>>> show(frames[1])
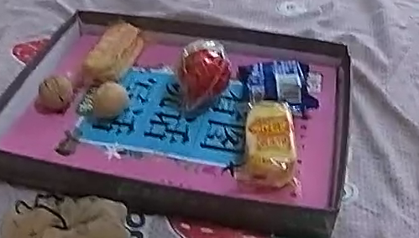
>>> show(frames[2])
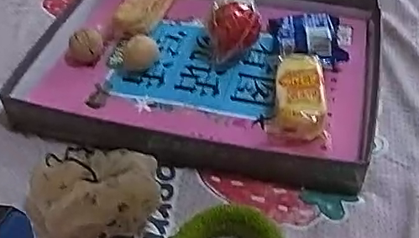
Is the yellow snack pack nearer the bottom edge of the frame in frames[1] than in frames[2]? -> yes
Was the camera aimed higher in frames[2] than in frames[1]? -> no
